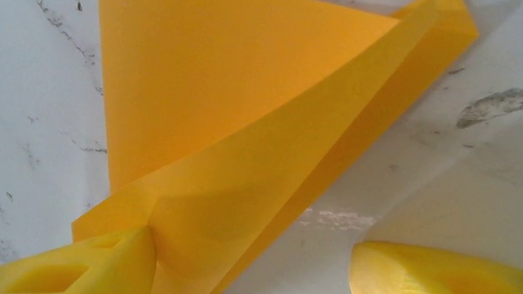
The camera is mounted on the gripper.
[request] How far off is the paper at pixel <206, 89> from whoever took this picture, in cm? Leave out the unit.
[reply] 9.1
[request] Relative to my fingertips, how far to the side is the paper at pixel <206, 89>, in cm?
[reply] left 1.4
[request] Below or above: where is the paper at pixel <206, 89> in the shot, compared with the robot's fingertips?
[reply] above
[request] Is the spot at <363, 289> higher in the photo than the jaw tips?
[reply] no
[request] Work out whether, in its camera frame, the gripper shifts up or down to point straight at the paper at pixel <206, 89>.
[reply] up
